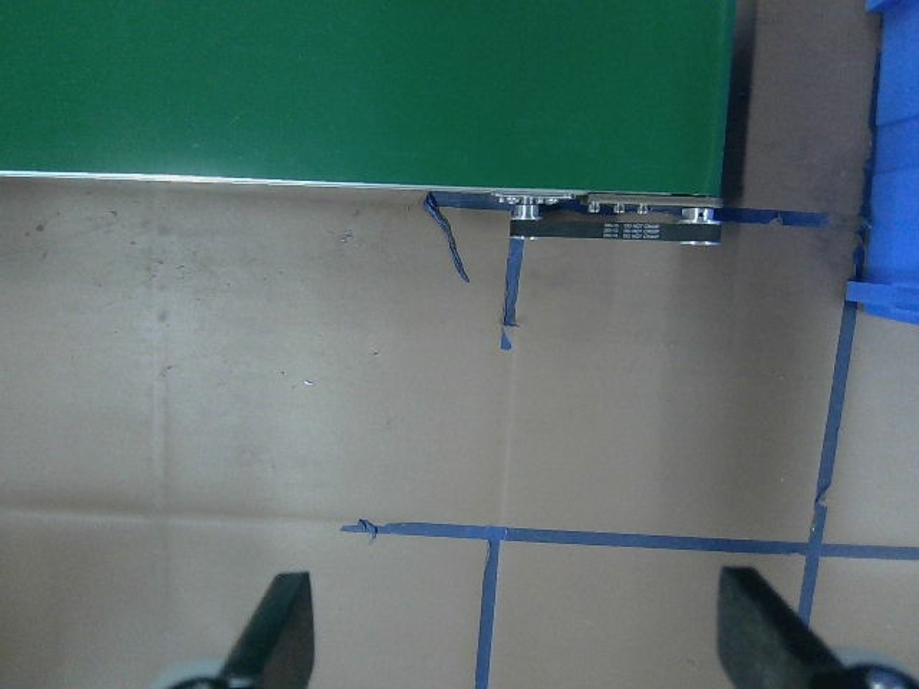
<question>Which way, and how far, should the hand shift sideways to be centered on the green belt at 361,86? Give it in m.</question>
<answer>left by 0.07</answer>
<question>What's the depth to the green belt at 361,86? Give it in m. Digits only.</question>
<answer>0.38</answer>
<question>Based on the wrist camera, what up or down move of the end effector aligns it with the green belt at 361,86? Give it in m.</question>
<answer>up by 0.18</answer>
